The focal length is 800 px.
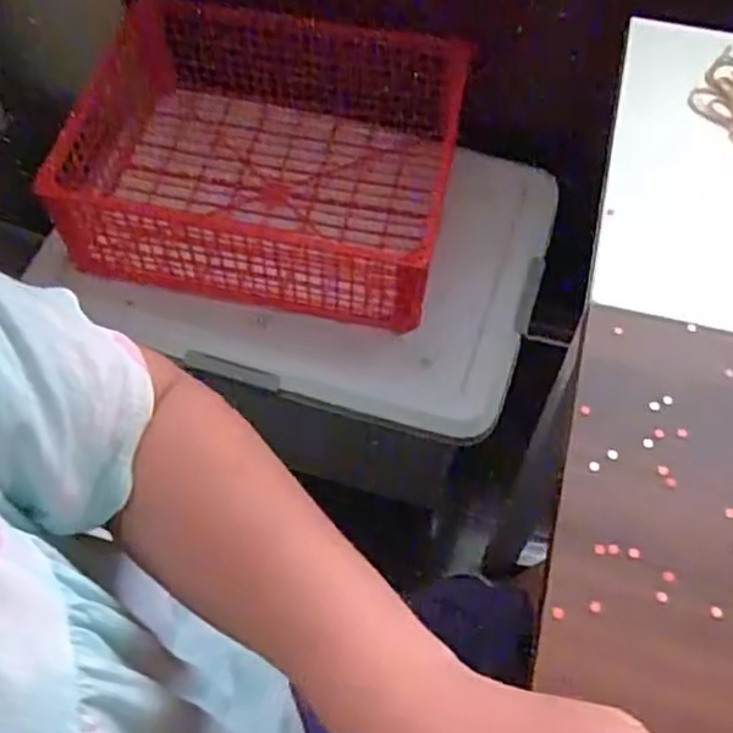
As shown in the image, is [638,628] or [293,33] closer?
[638,628]

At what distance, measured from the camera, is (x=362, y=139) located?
3.549 ft

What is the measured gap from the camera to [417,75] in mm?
1009

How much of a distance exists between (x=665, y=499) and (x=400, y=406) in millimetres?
497

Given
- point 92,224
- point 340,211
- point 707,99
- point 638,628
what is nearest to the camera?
point 638,628

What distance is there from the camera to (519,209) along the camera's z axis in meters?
1.119

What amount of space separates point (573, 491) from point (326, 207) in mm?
727

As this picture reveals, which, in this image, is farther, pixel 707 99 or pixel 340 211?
pixel 340 211

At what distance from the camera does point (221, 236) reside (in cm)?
93.3

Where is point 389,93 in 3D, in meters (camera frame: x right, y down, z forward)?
(0.030, -0.361, 1.058)

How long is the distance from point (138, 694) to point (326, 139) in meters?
0.882

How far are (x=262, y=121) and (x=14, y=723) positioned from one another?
94.9cm

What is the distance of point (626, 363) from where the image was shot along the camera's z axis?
462 mm

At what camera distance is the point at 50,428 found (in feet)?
0.967

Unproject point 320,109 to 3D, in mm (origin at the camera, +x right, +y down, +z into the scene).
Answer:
(-64, -361, 1122)

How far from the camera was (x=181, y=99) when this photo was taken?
3.548ft

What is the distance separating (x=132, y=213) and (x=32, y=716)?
2.460 feet

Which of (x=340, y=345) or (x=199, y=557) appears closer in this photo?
(x=199, y=557)

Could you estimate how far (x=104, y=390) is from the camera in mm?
321

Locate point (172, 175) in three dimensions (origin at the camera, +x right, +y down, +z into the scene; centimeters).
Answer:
(-25.9, -25.6, 106.8)

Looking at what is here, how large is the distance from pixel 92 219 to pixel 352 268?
31.2cm

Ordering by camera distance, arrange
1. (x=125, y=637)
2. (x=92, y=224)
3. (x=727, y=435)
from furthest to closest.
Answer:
(x=92, y=224) → (x=727, y=435) → (x=125, y=637)

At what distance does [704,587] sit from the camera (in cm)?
39.1
